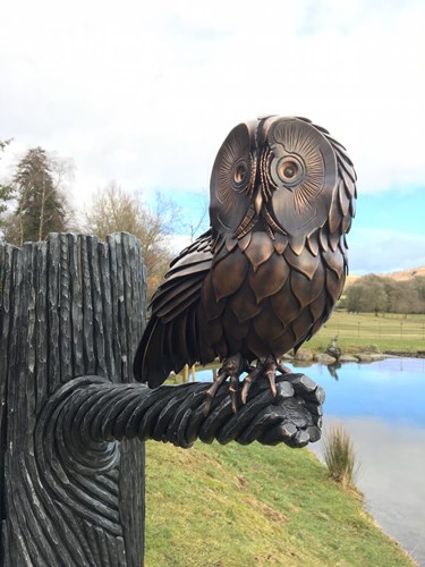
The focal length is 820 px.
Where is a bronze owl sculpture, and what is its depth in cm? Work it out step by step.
Position in the image: (256, 256)
Opposite edges: (206, 408), (322, 129)
Size in pixels = √((322 − 206)² + (408 − 129)²) = 302 px
Real size ≈ 51.9 cm
Distance from the camera = focal length × real size ÷ size in pixels = 820 × 51.9 ÷ 302 = 140.9 cm
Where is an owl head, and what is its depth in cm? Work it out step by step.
Position in the image: (281, 178)
Opposite edges: (211, 182), (355, 176)
Size in pixels = √((355 − 211)² + (182 − 176)²) = 144 px
Real size ≈ 24.5 cm
Distance from the camera = focal length × real size ÷ size in pixels = 820 × 24.5 ÷ 144 = 139.5 cm
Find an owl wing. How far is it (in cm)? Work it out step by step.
Position in the image: (175, 315)
Opposite edges: (151, 387), (210, 229)
Size in pixels = √((210 − 151)² + (387 − 229)²) = 169 px
Real size ≈ 31.7 cm
Distance from the camera = focal length × real size ÷ size in pixels = 820 × 31.7 ÷ 169 = 153.8 cm
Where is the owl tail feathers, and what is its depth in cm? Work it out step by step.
Position in the image: (151, 356)
Opposite edges: (150, 387), (153, 316)
Size in pixels = √((153 − 150)² + (387 − 316)²) = 71 px
Real size ≈ 13.6 cm
Distance from the camera = focal length × real size ÷ size in pixels = 820 × 13.6 ÷ 71 = 157.1 cm
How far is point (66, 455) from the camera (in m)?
1.75
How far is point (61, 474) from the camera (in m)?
1.76
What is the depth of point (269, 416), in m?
1.33
